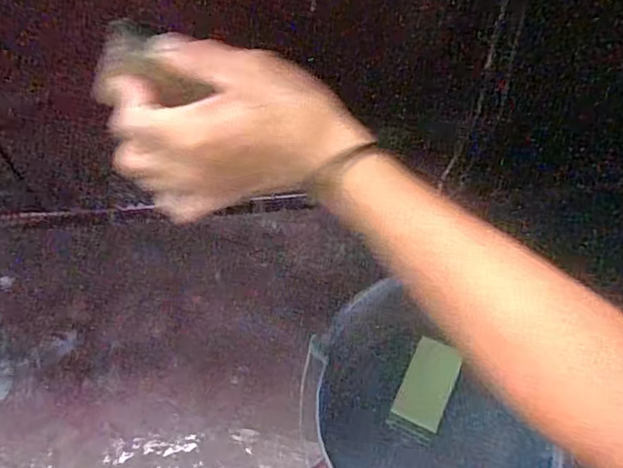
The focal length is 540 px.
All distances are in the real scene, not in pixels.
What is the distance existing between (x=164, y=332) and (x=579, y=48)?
60.8cm

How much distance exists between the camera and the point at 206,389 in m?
0.720

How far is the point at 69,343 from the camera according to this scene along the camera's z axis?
2.476ft

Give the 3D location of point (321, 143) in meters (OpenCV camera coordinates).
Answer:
(0.006, -0.054, 0.322)

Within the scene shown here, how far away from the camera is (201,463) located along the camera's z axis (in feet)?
2.177

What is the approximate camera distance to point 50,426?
26.90 inches

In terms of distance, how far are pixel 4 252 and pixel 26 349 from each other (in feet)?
0.573

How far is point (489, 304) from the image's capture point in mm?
309

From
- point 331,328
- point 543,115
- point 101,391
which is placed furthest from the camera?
point 101,391

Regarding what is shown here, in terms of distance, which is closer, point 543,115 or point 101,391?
point 543,115

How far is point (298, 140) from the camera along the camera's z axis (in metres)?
0.321

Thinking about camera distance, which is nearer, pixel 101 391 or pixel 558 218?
pixel 558 218

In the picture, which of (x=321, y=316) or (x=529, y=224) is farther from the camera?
(x=321, y=316)

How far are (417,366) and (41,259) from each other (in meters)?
0.596

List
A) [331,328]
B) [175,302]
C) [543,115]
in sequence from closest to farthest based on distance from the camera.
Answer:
[543,115] < [331,328] < [175,302]

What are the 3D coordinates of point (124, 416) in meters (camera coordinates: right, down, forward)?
(-0.244, 0.238, 0.693)

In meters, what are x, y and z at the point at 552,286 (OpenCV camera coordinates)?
(0.139, 0.030, 0.320)

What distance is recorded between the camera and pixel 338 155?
1.061ft

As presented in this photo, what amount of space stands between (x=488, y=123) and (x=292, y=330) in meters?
0.438

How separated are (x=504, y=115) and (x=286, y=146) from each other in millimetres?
211

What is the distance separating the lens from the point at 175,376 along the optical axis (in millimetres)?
728

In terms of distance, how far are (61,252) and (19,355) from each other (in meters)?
0.165

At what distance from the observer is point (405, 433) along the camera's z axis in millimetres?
542
